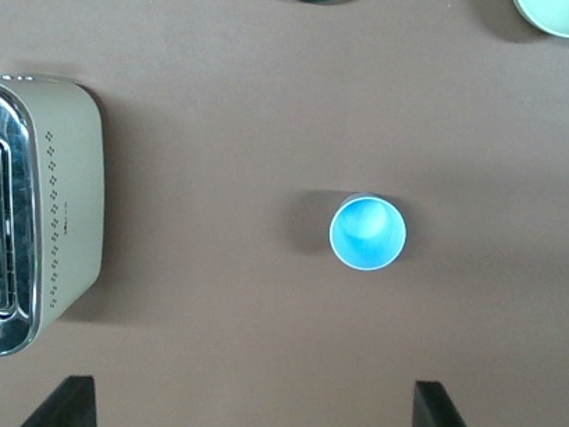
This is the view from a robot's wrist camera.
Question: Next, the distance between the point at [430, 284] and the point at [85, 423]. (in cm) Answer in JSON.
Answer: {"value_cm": 55}

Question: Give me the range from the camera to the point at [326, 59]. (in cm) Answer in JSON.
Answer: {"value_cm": 59}

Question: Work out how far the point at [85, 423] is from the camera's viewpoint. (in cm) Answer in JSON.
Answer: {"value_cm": 15}

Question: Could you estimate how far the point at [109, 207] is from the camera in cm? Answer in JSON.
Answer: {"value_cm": 64}

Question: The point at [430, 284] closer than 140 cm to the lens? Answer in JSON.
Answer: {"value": true}

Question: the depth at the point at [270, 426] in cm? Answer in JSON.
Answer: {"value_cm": 70}

